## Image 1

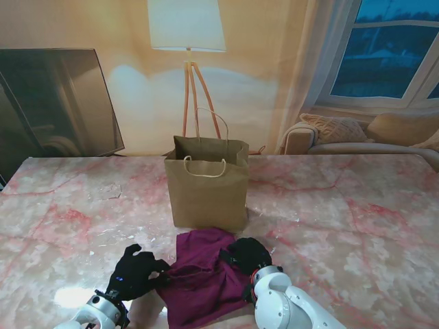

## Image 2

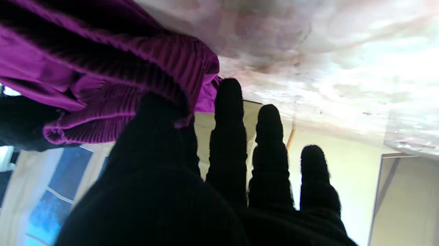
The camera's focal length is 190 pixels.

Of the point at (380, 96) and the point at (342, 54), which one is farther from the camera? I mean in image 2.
point at (380, 96)
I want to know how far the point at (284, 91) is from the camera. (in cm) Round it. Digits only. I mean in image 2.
19
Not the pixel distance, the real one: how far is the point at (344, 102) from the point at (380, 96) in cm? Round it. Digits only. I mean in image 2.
4
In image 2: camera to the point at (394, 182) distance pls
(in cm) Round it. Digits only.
52
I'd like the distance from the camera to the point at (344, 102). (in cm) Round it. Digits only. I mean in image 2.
18
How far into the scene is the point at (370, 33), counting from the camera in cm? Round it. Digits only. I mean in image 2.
7
